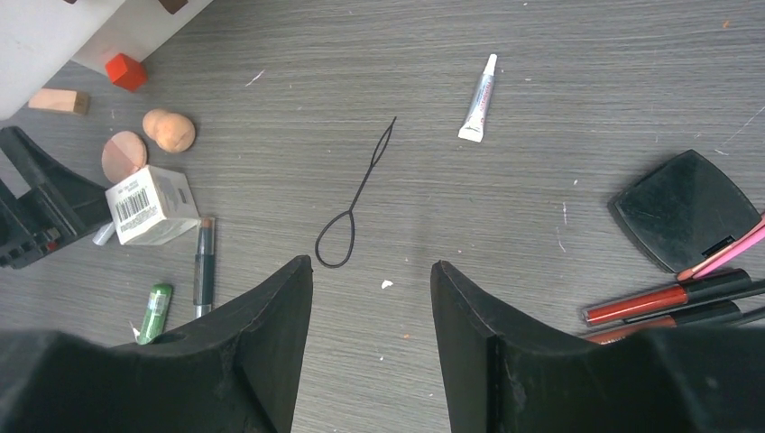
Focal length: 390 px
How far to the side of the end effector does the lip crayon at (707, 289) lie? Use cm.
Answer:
22.5 centimetres to the right to line up with the lip crayon at (707, 289).
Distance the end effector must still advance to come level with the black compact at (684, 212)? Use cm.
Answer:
Approximately 8.8 centimetres.
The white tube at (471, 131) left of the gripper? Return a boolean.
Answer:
false
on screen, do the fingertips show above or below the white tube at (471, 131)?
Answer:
The fingertips appear below the white tube at (471, 131) in the photo.
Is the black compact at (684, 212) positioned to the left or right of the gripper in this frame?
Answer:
Right, I think.
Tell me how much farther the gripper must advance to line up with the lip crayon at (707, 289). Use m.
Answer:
Still 0.049 metres.
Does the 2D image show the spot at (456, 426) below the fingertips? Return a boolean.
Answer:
True.
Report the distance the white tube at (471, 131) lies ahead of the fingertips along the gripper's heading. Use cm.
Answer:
17.9 centimetres ahead.
